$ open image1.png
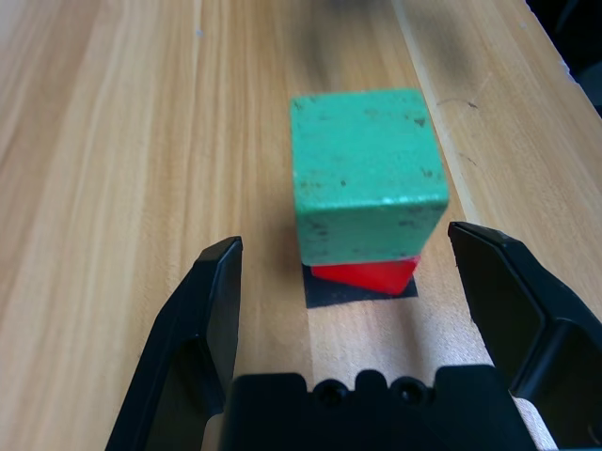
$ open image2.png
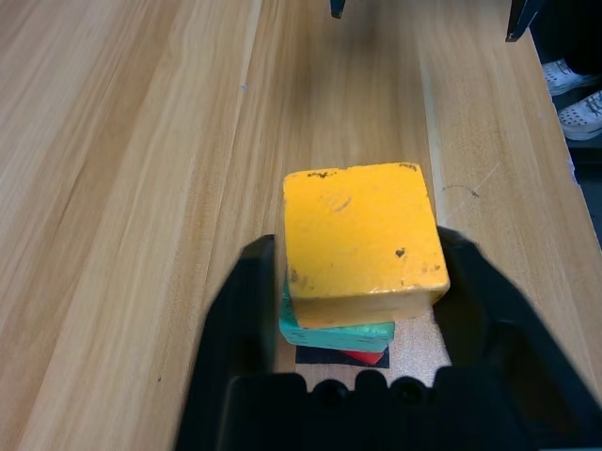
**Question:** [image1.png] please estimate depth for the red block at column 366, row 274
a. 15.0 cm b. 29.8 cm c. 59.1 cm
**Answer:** a

